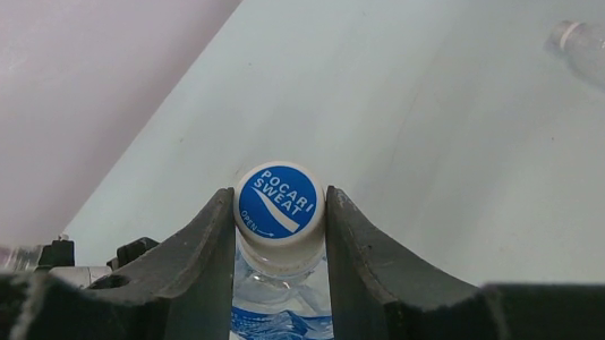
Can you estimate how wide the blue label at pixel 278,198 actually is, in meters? Best guess: 0.023 m.
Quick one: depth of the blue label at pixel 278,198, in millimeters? Close to 133 mm.
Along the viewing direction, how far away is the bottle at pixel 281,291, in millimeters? That's 180 mm.
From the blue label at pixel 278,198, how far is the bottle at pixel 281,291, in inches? roughly 2.5 in
